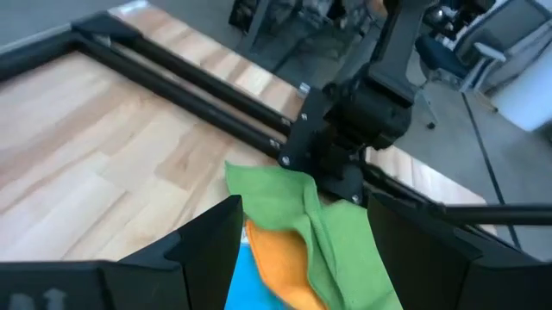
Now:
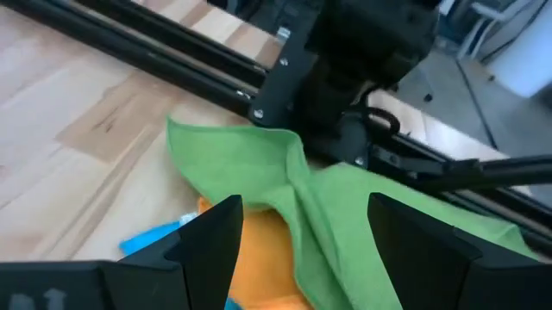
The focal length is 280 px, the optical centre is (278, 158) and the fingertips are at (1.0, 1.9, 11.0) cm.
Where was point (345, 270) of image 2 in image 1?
[339, 275]
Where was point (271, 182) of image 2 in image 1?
[293, 211]
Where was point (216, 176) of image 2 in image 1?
[259, 206]
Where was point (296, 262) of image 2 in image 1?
[308, 269]
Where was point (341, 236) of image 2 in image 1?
[339, 253]
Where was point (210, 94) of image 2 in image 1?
[251, 141]
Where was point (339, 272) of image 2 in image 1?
[336, 276]
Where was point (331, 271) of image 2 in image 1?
[331, 275]
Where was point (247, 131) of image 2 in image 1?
[277, 172]
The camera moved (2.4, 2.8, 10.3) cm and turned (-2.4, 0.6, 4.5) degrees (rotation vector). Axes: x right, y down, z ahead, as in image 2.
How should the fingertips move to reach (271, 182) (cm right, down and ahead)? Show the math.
In image 1: (293, 211)
Lens distortion: small
With the camera's turn undone = (293, 211) rotated by (2.4, -0.6, -4.5) degrees = (294, 198)
Disparity in x = 294 - 271 = 23 px
Pixels from centre = 294 - 278 = 16 px
Depth = (focal length * move right - pixels from centre * move ahead) / disparity = (280 * 2.4 - 16 * 10.3) / 23 = (672 - 164.8) / 23 = 507.2 / 23 = 22.1 cm
Right of the camera = (x - centre x) * depth / focal length = (271 - 278) * 22.1 / 280 = -0.6 cm
Down from the camera = (y - centre y) * depth / focal length = (182 - 158) * 22.1 / 280 = 1.9 cm
Offset = (right, down, depth) - fingertips = (-0.6, 1.9, 22.1) - (1.0, 1.9, 11.0) = (-1.6, 0.0, 11.1) cm
Between the fingers? no
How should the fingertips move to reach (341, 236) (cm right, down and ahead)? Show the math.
In image 1: (339, 253)
Lens distortion: small
With the camera's turn undone = (339, 253) rotated by (2.4, -0.6, -4.5) degrees = (342, 235)
Disparity in x = 342 - 341 = 1 px, too small to triangulate
Estimated depth ≈ 19.0 cm
Right of the camera = (x - centre x) * depth / focal length = (341 - 278) * 19.0 / 280 = 4.3 cm
Down from the camera = (y - centre y) * depth / focal length = (236 - 158) * 19.0 / 280 = 5.3 cm
Offset = (right, down, depth) - fingertips = (4.3, 5.3, 19.0) - (1.0, 1.9, 11.0) = (3.3, 3.4, 8.0) cm
Between the fingers? no
